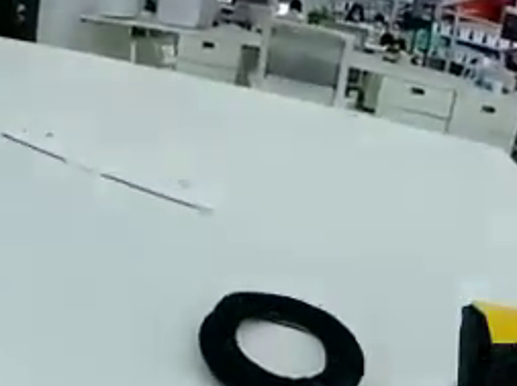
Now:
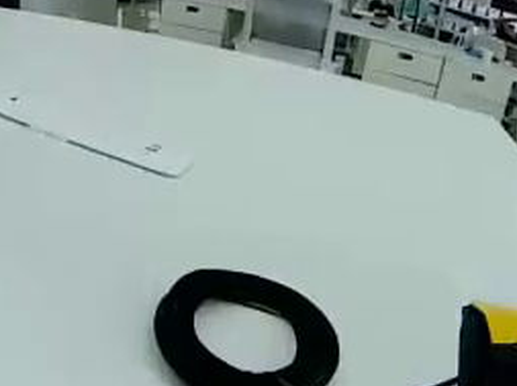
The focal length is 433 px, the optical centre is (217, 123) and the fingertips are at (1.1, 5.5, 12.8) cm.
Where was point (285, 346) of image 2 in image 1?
[316, 357]
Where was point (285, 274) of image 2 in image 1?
[311, 295]
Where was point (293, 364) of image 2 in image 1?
[324, 372]
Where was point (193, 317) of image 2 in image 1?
[235, 333]
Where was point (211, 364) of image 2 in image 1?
[253, 372]
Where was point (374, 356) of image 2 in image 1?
[396, 364]
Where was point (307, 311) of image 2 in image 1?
[334, 328]
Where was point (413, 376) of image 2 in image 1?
[432, 381]
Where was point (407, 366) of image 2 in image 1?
[427, 370]
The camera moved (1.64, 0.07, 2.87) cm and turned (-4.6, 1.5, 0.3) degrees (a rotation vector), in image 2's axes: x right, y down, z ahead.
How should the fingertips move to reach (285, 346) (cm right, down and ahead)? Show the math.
In image 1: (316, 357)
Lens distortion: too large to triangulate
Estimated depth ≈ 21.0 cm
Right of the camera ≈ 3.7 cm
Down from the camera ≈ 12.1 cm
Offset = (right, down, depth) - fingertips = (3.7, 12.1, 21.0) - (1.1, 5.5, 12.8) = (2.6, 6.6, 8.2) cm
Is that point where the fingertips would close? no
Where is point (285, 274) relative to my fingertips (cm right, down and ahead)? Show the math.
In image 1: (311, 295)
Lens distortion: too large to triangulate
Estimated depth ≈ 27.1 cm
Right of the camera ≈ 4.4 cm
Down from the camera ≈ 10.0 cm
Offset = (right, down, depth) - fingertips = (4.4, 10.0, 27.1) - (1.1, 5.5, 12.8) = (3.3, 4.5, 14.3) cm
Is that point where the fingertips would close? no
